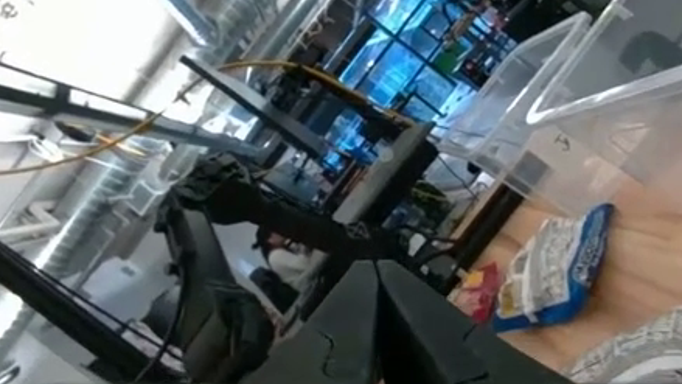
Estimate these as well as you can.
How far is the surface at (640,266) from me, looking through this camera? 43.0 centimetres
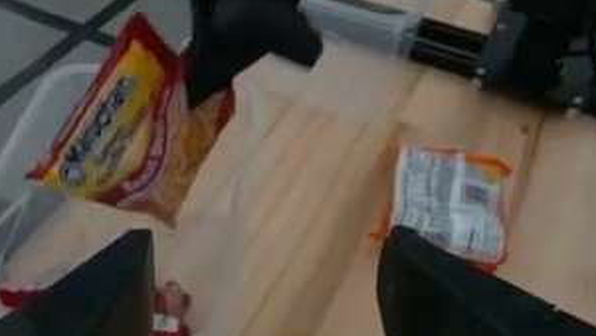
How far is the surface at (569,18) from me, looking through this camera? 71.3 centimetres
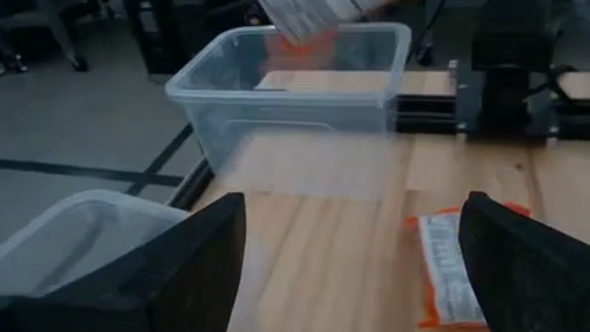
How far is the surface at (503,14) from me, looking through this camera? 49.0 centimetres
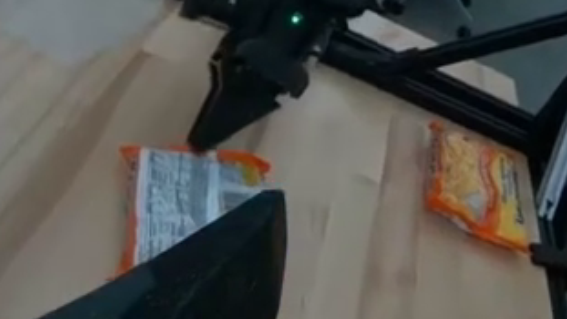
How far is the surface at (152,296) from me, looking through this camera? 7.1 centimetres
